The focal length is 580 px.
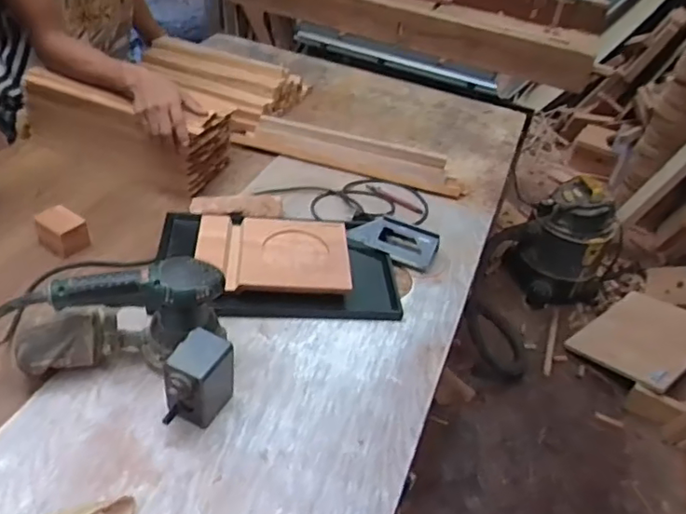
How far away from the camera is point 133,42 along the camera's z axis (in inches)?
57.95

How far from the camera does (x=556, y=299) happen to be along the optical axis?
7.798ft

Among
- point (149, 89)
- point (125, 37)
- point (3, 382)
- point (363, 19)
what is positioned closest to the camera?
point (3, 382)

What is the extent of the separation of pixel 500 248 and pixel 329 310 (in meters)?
1.57

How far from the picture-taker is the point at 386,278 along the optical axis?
100.6 cm

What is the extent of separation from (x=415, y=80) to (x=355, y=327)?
1.29 m

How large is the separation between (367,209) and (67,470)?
28.51 inches

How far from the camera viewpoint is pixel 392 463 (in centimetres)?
73.3

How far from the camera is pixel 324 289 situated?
92.7cm

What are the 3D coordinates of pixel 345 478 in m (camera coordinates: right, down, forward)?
(0.003, 0.274, 0.713)

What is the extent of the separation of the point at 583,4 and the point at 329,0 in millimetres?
1094

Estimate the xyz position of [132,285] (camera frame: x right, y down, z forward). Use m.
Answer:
(-0.265, 0.036, 0.723)

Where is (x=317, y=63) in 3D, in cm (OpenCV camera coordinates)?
(-7.8, -58.7, 175.4)

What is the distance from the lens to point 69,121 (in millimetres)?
1147

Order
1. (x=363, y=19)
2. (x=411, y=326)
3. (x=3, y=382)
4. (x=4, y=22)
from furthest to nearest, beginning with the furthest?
1. (x=363, y=19)
2. (x=4, y=22)
3. (x=411, y=326)
4. (x=3, y=382)

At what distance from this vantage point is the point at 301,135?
1297mm

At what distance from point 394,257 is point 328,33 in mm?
1201

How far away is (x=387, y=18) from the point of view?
186.8 centimetres

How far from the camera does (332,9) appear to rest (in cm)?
192.7

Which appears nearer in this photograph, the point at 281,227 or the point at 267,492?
the point at 267,492

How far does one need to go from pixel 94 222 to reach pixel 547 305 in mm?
1893

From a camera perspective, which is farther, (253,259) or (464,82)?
(464,82)

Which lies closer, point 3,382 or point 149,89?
point 3,382
